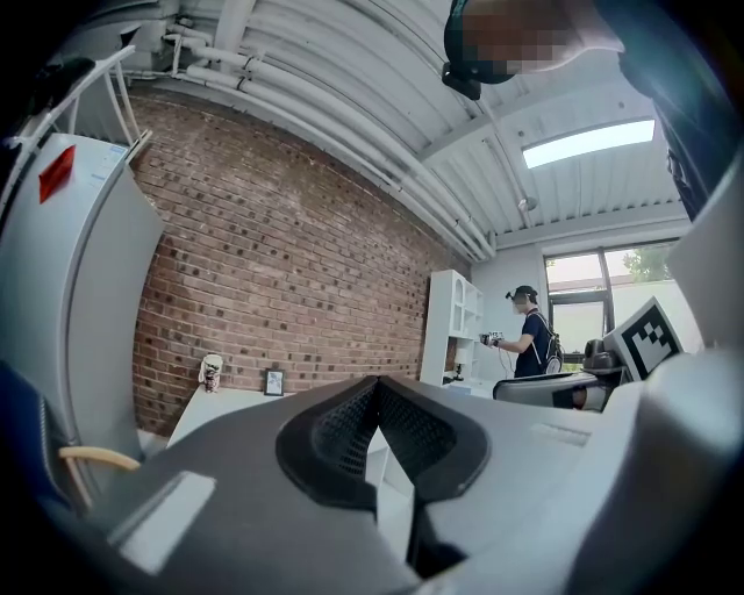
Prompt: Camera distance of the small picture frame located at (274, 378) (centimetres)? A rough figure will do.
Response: 85 cm

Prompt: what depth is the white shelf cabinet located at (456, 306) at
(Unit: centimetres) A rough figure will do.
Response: 160 cm

